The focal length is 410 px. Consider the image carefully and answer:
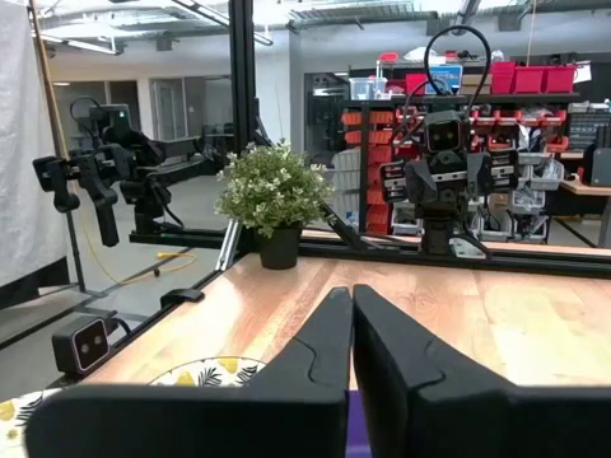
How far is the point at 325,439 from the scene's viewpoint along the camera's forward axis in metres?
0.036

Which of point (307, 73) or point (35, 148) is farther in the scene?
point (307, 73)

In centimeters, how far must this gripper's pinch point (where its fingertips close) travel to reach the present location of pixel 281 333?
42.5

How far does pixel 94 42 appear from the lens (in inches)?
186.94

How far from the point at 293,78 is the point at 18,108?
3.072 meters

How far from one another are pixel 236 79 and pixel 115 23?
489.1 centimetres

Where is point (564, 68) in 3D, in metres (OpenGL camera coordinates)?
(1.315, 0.818, -2.081)

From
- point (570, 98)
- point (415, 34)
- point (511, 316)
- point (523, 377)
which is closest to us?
point (523, 377)

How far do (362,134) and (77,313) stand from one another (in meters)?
2.245

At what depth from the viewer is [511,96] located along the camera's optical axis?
2212 mm

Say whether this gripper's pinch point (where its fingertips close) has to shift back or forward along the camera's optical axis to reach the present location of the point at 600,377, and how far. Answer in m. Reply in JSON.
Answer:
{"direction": "forward", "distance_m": 0.313}

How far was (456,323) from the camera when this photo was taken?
53.6 cm

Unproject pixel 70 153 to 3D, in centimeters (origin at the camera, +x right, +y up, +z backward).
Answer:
(-42.4, 13.7, -74.0)

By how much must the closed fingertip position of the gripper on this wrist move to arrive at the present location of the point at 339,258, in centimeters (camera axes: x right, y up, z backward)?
(5.4, -3.8, -68.5)

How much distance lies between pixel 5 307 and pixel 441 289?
9.320 ft

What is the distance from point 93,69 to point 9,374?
13.196ft

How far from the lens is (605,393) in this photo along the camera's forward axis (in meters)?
0.035

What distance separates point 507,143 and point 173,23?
4.008m

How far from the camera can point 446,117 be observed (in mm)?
568

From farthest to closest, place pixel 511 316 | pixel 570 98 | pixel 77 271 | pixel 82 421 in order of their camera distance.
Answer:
1. pixel 77 271
2. pixel 570 98
3. pixel 511 316
4. pixel 82 421

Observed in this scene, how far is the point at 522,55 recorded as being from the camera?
4.525m

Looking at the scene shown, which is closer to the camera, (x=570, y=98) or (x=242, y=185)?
(x=242, y=185)

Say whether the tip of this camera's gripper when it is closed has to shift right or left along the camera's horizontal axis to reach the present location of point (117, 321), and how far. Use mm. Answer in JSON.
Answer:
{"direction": "left", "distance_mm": 241}

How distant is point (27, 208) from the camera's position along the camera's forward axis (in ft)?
8.257

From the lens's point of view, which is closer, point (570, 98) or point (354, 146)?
point (570, 98)

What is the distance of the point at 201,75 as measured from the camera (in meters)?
4.764

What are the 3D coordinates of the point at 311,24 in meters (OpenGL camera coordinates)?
(0.066, 2.357, -4.756)
